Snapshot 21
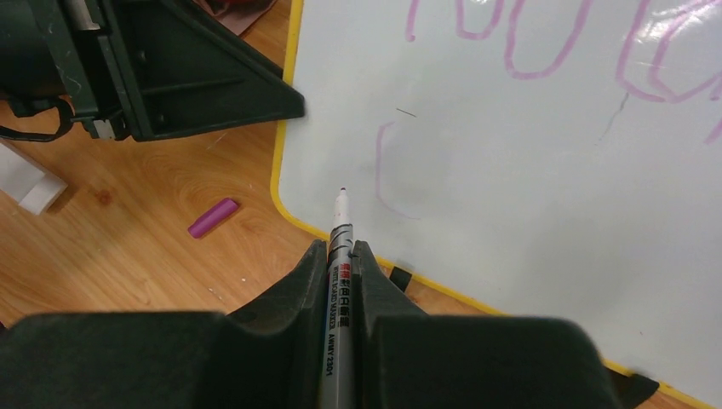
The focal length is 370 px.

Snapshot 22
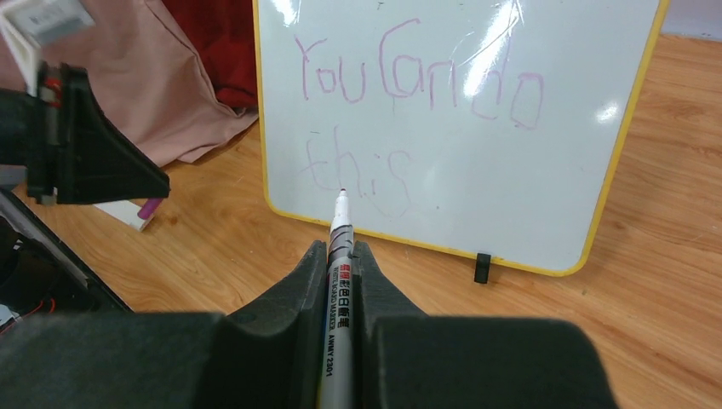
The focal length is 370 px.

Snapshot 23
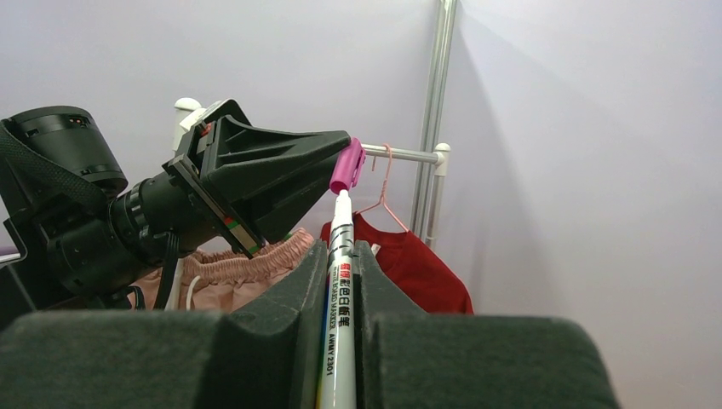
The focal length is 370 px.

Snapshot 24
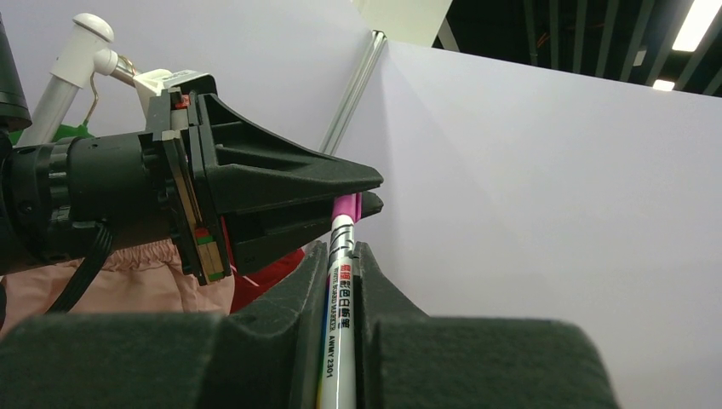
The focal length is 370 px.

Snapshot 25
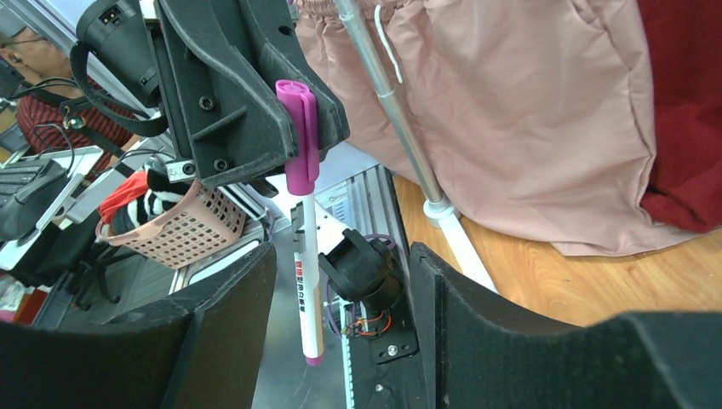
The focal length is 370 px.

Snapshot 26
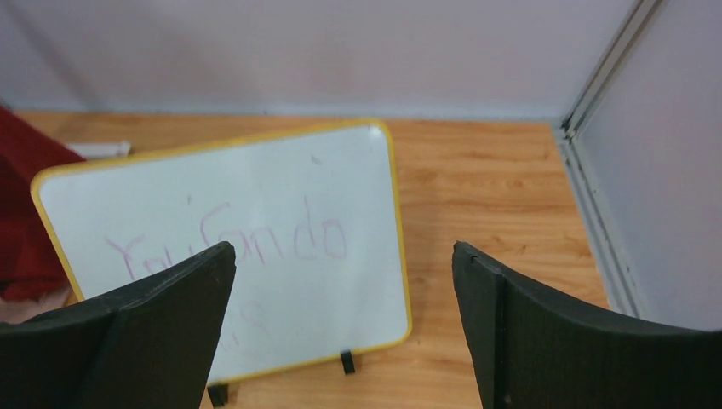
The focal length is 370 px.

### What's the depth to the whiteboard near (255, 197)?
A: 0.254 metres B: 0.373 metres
B: 0.373 metres

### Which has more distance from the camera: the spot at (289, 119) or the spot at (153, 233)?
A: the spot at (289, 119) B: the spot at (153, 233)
A: the spot at (289, 119)

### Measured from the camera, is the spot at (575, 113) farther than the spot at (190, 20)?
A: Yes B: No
A: Yes

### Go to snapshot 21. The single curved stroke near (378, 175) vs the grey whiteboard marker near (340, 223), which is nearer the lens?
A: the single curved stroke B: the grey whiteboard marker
B: the grey whiteboard marker

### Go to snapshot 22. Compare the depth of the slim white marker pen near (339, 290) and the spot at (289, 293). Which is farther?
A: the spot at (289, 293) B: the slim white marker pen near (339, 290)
B: the slim white marker pen near (339, 290)

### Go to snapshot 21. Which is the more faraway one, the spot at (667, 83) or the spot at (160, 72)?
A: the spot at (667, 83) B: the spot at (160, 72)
B: the spot at (160, 72)

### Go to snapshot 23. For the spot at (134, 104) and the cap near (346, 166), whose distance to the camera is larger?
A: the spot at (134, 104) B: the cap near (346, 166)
A: the spot at (134, 104)

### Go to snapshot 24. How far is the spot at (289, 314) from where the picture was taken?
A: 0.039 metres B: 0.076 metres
B: 0.076 metres

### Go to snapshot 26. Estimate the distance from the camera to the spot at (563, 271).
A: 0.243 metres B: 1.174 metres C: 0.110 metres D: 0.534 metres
D: 0.534 metres

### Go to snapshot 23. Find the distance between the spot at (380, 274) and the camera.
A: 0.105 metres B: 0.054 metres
A: 0.105 metres

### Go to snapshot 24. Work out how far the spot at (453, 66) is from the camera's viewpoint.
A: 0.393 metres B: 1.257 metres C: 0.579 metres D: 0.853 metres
D: 0.853 metres

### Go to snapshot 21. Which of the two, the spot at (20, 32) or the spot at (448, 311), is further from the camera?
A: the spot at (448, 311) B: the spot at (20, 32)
A: the spot at (448, 311)

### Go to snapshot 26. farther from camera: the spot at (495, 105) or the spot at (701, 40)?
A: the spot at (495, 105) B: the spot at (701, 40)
A: the spot at (495, 105)

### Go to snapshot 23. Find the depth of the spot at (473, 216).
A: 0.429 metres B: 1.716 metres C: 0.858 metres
C: 0.858 metres

